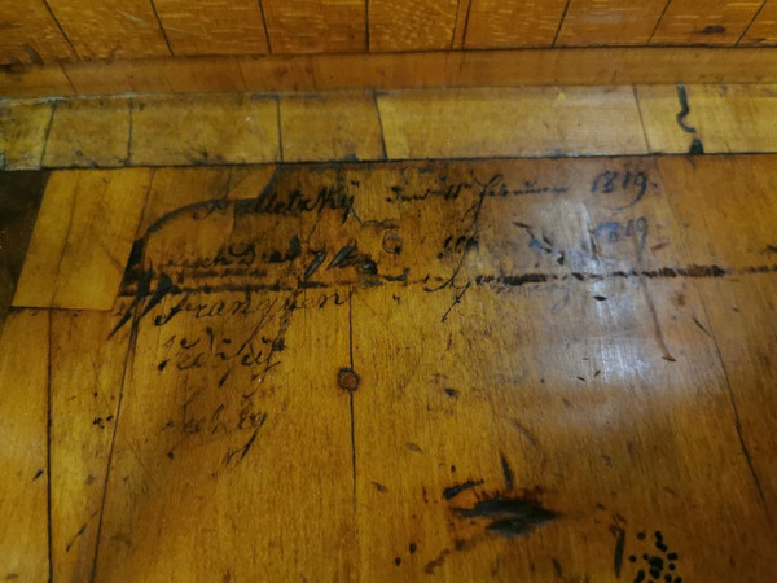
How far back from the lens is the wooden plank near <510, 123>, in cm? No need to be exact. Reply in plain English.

Relative to the camera, the wooden plank near <510, 123> sits at a depth of 27 centimetres.

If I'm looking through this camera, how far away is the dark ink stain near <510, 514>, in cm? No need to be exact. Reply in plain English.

Relative to the camera, the dark ink stain near <510, 514> sits at a depth of 22 centimetres.

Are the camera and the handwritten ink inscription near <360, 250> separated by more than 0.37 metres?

No.

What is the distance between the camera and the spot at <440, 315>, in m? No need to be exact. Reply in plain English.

From where the picture was taken, the spot at <440, 315> is about 0.24 metres away.

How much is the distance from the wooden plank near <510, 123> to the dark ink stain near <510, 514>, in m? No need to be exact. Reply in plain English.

The distance of the wooden plank near <510, 123> from the dark ink stain near <510, 514> is about 0.13 metres.

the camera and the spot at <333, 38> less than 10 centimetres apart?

No.

